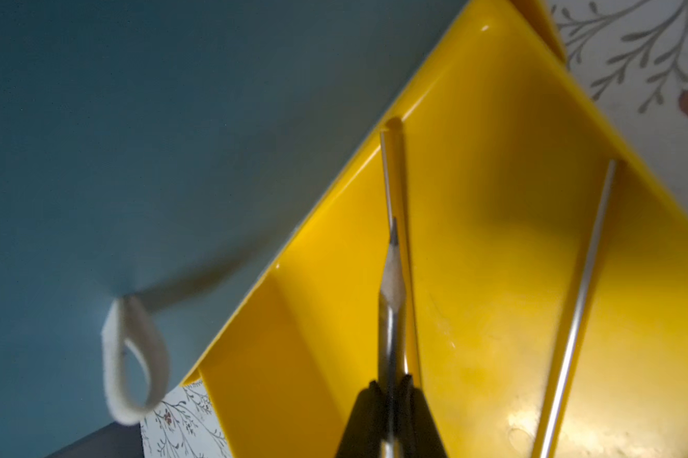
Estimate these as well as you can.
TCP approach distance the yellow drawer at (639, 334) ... 22 millimeters
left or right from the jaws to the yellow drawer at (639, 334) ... Right
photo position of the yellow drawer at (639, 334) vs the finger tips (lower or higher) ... Higher
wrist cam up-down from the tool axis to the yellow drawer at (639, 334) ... 3 millimeters up
